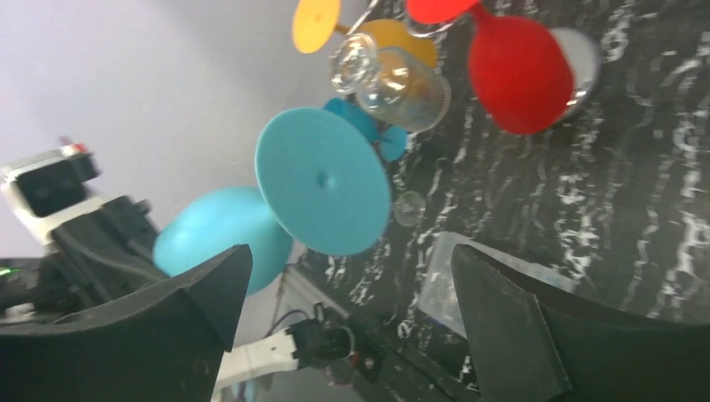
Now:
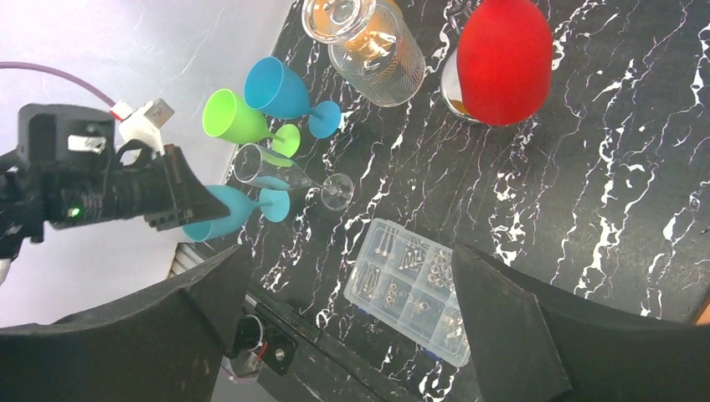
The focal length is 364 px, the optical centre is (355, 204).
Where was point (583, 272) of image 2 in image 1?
[668, 276]
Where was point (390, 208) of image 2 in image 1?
[457, 221]
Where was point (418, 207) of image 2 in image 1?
[484, 217]
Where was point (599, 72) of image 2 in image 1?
[667, 53]
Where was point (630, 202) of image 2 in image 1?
out of view
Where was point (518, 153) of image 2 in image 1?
[583, 153]
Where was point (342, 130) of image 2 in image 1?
[409, 150]
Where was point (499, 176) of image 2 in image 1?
[563, 179]
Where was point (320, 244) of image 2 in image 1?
[397, 259]
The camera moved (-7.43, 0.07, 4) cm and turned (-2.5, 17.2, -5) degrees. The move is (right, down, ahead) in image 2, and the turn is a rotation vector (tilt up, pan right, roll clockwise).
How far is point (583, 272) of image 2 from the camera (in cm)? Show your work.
Match in image 1: (668, 276)
Lens distortion: small
With the camera's turn undone = (668, 276) rotated by (2.5, -17.2, 5) degrees = (507, 267)
Parallax in x = 507 - 583 = -76 px
Pixels from centre = 507 - 355 = 152 px
Depth = (focal length · move right - pixels from centre · move ahead) / parallax = (364 · (-7.43) - 152 · 4) / (-76) = (-2704.52 - 608) / (-76) = -3312.52 / (-76) = 43.6 cm
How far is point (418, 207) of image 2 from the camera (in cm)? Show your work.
Match in image 1: (484, 217)
Lens distortion: small
With the camera's turn undone = (484, 217) rotated by (2.5, -17.2, 5) degrees = (369, 207)
Parallax in x = 369 - 418 = -49 px
Pixels from centre = 369 - 355 = 14 px
Depth = (focal length · move right - pixels from centre · move ahead) / parallax = (364 · (-7.43) - 14 · 4) / (-49) = (-2704.52 - 56) / (-49) = -2760.52 / (-49) = 56.3 cm
